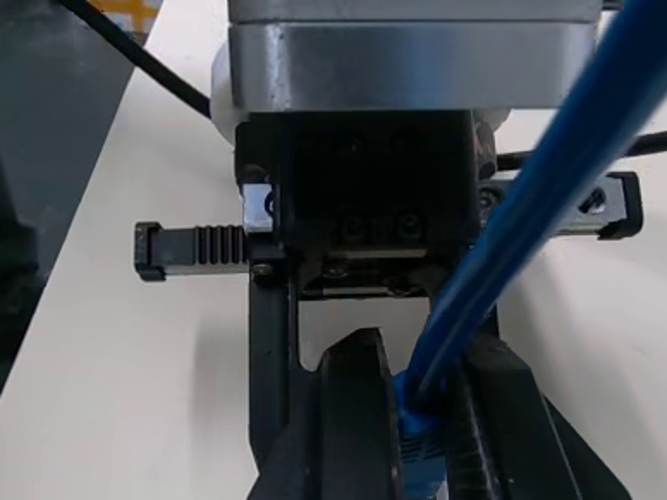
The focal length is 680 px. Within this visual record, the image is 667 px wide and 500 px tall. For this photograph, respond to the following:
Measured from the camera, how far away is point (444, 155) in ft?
0.37

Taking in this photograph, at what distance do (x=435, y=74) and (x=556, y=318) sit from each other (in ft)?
0.41

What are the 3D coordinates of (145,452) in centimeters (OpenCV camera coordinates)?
(-4.5, 4.9, 16.1)

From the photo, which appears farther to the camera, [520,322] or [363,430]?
[520,322]

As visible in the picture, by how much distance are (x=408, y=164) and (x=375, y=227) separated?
0.039 feet

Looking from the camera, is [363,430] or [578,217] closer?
[363,430]

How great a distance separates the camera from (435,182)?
0.11 m

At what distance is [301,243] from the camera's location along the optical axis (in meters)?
0.12

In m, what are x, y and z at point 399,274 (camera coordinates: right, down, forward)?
(0.013, 0.005, 0.131)

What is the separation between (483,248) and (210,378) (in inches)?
4.97

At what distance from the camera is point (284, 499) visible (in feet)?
0.21

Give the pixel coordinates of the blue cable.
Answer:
[607, 100]

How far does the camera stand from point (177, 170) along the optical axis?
23.5 centimetres

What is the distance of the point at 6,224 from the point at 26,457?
2.390 feet

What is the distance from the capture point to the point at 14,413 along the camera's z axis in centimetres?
17.1

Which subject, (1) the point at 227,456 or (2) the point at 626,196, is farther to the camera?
(1) the point at 227,456

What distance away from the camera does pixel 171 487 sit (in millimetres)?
155

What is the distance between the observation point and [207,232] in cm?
13.8
